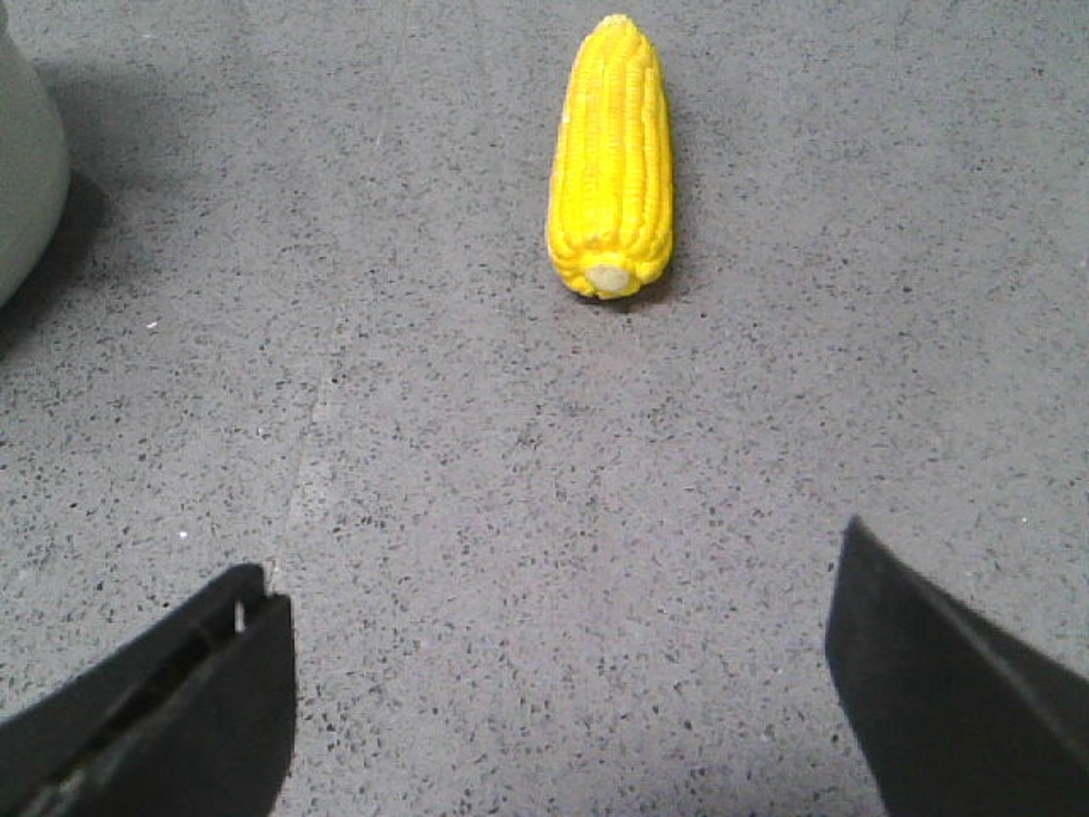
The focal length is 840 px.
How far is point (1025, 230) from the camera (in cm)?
36.0
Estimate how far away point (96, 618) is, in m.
0.283
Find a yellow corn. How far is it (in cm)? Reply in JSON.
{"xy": [610, 203], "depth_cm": 32.4}
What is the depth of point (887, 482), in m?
0.293
